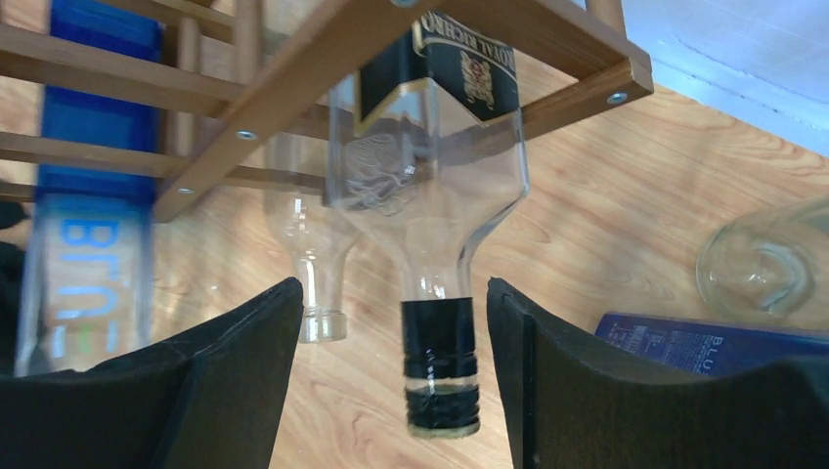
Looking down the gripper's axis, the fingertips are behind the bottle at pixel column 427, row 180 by 30 mm.
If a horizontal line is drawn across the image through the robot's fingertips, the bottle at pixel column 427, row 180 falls above it.
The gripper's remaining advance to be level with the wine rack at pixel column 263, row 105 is 52 mm.
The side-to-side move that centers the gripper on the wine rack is 48 mm left.
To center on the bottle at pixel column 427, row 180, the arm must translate right.
